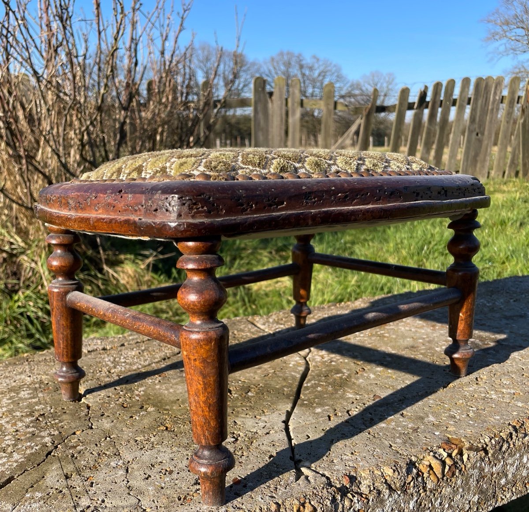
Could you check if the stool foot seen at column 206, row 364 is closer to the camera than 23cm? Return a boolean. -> False
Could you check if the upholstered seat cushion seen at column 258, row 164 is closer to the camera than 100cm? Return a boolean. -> True
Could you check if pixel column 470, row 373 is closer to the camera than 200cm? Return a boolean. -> True
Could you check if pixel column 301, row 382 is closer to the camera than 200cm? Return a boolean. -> True
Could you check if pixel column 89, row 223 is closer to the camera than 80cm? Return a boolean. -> True
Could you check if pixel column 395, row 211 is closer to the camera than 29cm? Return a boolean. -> False
